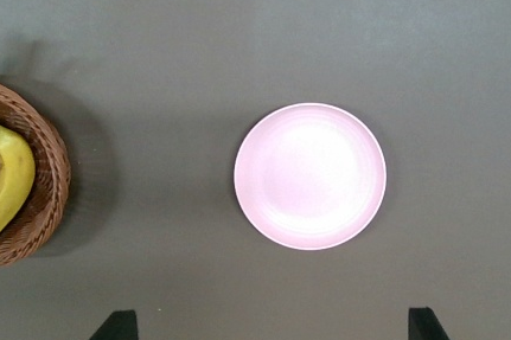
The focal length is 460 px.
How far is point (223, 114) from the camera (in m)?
0.598
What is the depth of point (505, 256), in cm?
63.0
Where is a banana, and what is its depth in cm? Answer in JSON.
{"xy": [7, 194], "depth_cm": 56.2}
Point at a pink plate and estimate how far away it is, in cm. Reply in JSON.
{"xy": [310, 165], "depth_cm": 59.9}
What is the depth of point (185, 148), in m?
0.607
